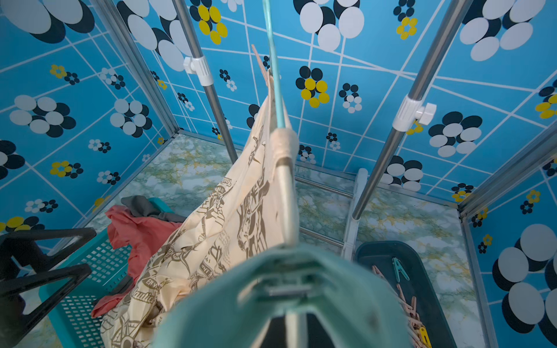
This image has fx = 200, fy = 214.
(1) I want to know how far point (x=247, y=111) is from the camera.
Solution: 27.6 inches.
(2) Is point (x=105, y=27) farther from the camera than point (x=131, y=202), or is it the other way around?
Solution: Point (x=105, y=27).
(3) Which is the more distant of point (x=90, y=52) and point (x=139, y=157)?
Solution: Point (x=139, y=157).
(4) In this image, is point (x=484, y=163) over 40 inches away from the camera?
Solution: No.
(5) Given 14 inches, is point (x=68, y=159) nearer the camera than that?
Solution: No.
(6) Kindly provide the distance between point (x=105, y=27) and point (x=131, y=202).
Solution: 20.9 inches.
(7) How much is the distance from point (x=139, y=157) to point (x=247, y=111)?
Solution: 20.3 inches.
